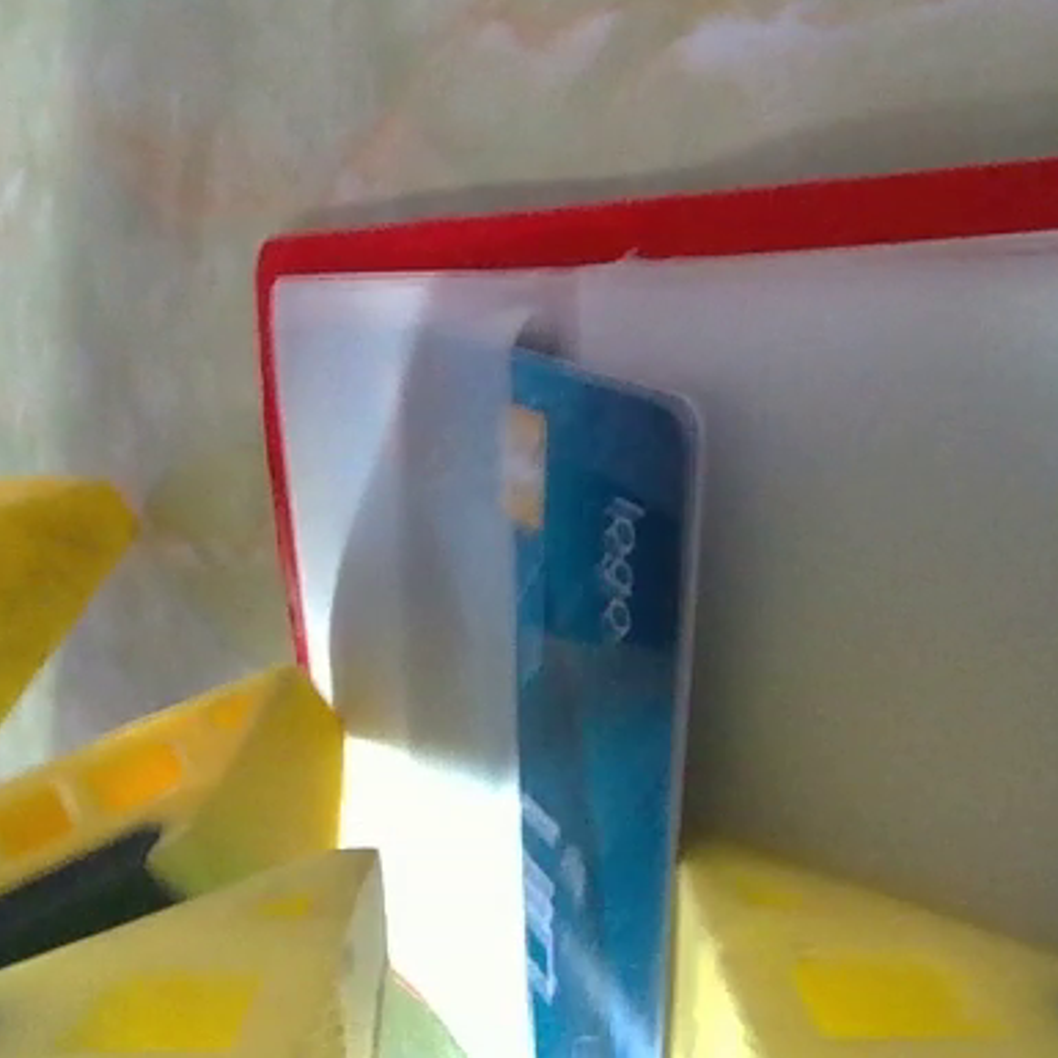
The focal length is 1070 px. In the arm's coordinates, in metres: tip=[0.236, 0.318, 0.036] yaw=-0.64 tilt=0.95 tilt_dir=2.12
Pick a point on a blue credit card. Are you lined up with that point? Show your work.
Blue credit card: pixel (600, 449)
Going straight down, the gripper lands at: (630, 851)
Gap right in the picture ~ -0.003 m
Gap up in the picture ~ 0.038 m
Picture right, in the arm's axes = (cos(yaw), sin(yaw)) = (cos(-0.64), sin(-0.64)) = (0.802, -0.597)
Picture up, in the arm's axes = (-sin(yaw), cos(yaw)) = (0.597, 0.802)
Move = gap right * picture right + gap up * picture up = -0.003 * (0.802, -0.597) + 0.038 * (0.597, 0.802) = (0.020, 0.032) m
Goal = tip + move = (0.236, 0.318) + (0.020, 0.032) = (0.256, 0.350) m
Length of the move = sqrt(0.020**2 + 0.032**2) = 0.038 m
Lined up (within 0.02 m)? 0.038 >= 0.02, so no
